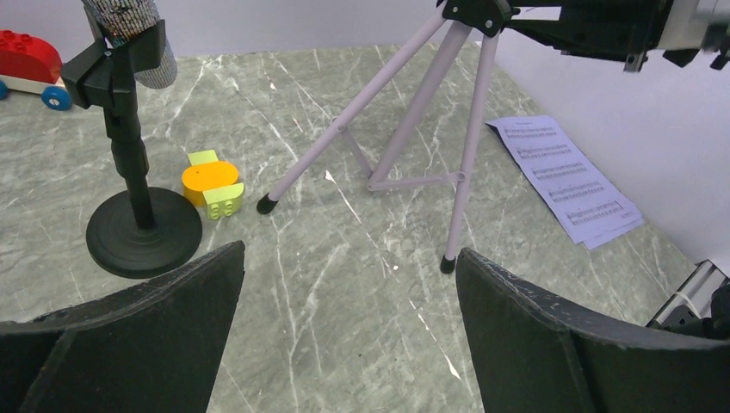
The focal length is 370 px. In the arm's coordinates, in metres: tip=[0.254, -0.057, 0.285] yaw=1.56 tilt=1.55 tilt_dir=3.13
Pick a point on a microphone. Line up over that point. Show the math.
Microphone: pixel (125, 17)
Going straight down, the gripper lands at: (271, 392)
Offset right in the image: about -0.145 m
Offset up in the image: about 0.155 m
Image right, in the arm's axes = (cos(yaw), sin(yaw)) = (cos(1.56), sin(1.56)) = (0.011, 1.000)
Image up, in the arm's axes = (-sin(yaw), cos(yaw)) = (-1.000, 0.011)
Move = offset right * image right + offset up * image up = -0.145 * (0.011, 1.000) + 0.155 * (-1.000, 0.011) = (-0.157, -0.143) m
New position = tip + move = (0.254, -0.057) + (-0.157, -0.143) = (0.097, -0.200) m
Distance to move = sqrt((-0.157)^2 + (-0.143)^2) = 0.212 m
Lined up already (within 0.02 m)? 0.212 >= 0.02, so no
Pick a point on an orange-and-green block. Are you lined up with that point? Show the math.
Orange-and-green block: pixel (213, 188)
Going straight down, the gripper lands at: (271, 392)
Offset right in the image: about -0.103 m
Offset up in the image: about 0.201 m
Image right, in the arm's axes = (cos(yaw), sin(yaw)) = (cos(1.56), sin(1.56)) = (0.011, 1.000)
Image up, in the arm's axes = (-sin(yaw), cos(yaw)) = (-1.000, 0.011)
Move = offset right * image right + offset up * image up = -0.103 * (0.011, 1.000) + 0.201 * (-1.000, 0.011) = (-0.202, -0.101) m
New position = tip + move = (0.254, -0.057) + (-0.202, -0.101) = (0.052, -0.158) m
Distance to move = sqrt((-0.202)^2 + (-0.101)^2) = 0.226 m
Lined up (within 0.02 m)? 0.226 >= 0.02, so no
